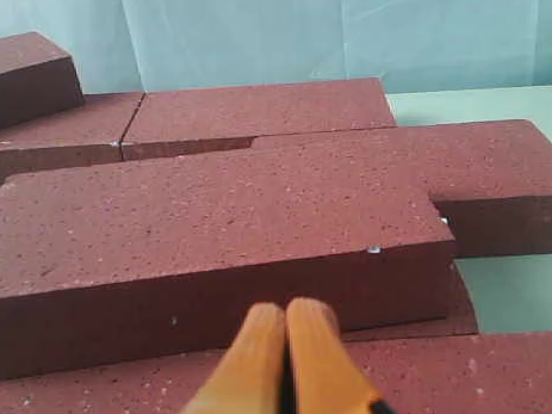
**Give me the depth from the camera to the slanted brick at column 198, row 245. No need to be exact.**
28 cm

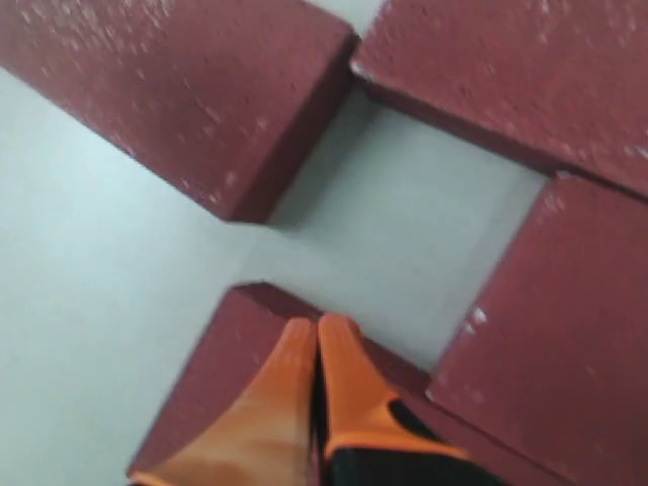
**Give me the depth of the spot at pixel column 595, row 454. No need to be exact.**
20 cm

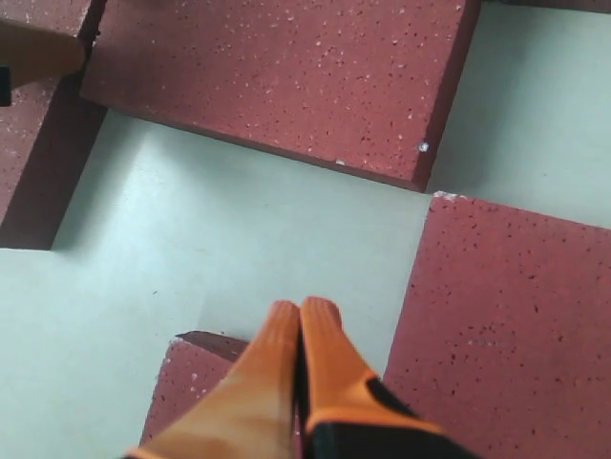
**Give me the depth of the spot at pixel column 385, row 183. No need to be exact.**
28 cm

